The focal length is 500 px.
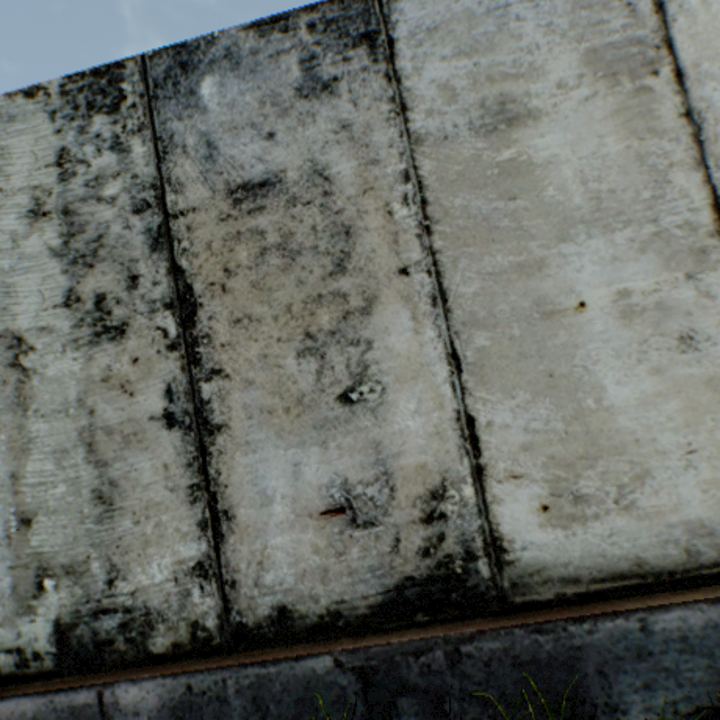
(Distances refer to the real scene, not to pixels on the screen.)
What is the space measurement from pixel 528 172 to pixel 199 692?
9.01 ft

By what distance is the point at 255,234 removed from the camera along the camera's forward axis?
2.43 metres

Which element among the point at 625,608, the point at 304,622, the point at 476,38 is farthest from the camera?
the point at 476,38

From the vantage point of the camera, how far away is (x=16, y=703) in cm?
233

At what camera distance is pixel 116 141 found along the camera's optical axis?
2.60 m

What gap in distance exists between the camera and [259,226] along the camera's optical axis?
95.8 inches

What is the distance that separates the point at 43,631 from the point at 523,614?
2.22 meters

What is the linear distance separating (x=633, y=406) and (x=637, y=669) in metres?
1.05

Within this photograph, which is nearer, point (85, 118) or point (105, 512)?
point (105, 512)

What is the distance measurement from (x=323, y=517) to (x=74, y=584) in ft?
4.11

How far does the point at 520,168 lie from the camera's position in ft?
7.45

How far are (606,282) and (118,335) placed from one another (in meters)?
2.29

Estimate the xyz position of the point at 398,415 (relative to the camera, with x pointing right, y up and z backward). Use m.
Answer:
(0.17, -0.25, -2.24)

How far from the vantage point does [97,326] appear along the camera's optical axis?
8.22 ft

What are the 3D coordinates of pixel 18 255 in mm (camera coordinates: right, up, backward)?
(-1751, 533, -2616)

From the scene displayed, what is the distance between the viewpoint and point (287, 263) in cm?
239

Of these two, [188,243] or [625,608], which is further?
[188,243]

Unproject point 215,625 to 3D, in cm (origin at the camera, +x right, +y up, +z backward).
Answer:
(-65, -120, -226)

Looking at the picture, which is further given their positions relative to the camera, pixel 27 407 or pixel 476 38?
pixel 27 407

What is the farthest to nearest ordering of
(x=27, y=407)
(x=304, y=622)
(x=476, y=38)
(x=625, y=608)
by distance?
(x=27, y=407), (x=476, y=38), (x=304, y=622), (x=625, y=608)

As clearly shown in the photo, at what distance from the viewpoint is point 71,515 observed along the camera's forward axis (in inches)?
95.5

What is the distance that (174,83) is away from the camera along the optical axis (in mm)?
2581

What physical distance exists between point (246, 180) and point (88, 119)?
0.94m
